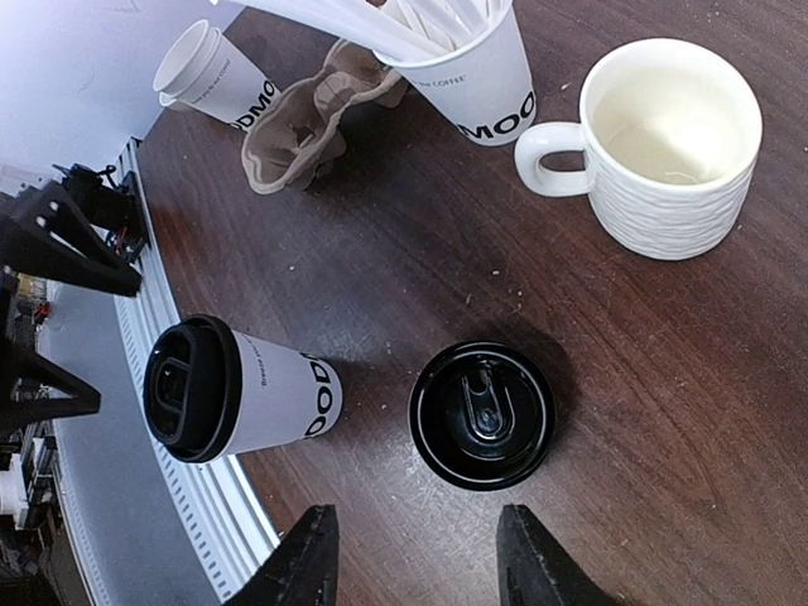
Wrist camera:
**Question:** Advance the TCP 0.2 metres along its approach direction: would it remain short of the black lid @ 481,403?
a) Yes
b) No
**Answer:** b

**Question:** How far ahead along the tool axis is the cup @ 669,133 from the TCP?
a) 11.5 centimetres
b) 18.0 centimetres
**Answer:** b

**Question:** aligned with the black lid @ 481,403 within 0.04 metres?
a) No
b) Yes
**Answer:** a

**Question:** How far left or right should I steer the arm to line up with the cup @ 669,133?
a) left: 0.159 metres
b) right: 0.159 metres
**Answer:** b

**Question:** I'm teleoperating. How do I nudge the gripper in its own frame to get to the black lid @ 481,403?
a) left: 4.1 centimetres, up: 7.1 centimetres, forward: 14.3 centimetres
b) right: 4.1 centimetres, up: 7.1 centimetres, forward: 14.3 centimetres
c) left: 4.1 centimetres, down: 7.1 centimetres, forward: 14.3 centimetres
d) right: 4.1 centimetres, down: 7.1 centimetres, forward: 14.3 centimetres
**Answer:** d

